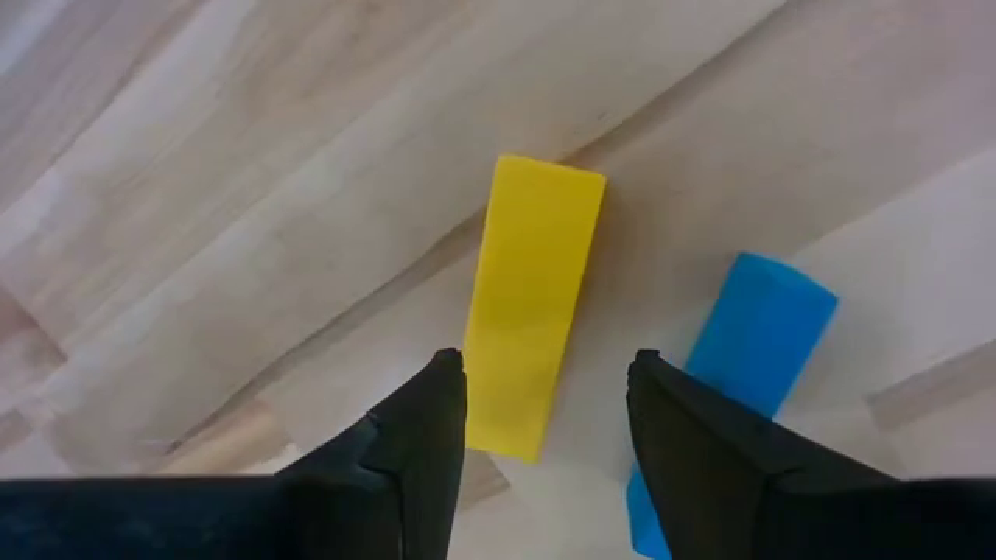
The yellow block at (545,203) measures 0.9in across.
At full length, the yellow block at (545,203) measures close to 2.9in.
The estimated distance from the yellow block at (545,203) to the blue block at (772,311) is 2.1in.
